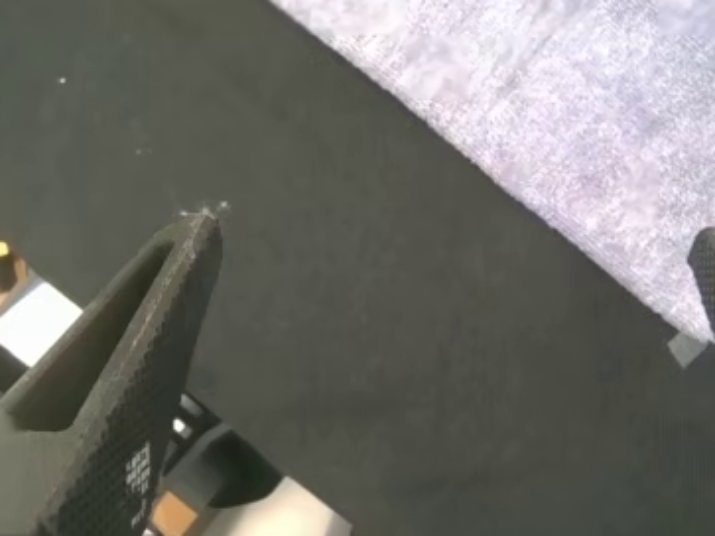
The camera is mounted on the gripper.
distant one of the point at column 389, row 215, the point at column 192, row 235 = The point at column 389, row 215.
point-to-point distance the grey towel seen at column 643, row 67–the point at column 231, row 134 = 19.2 centimeters.
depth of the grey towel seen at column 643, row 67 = 27.3 centimeters.
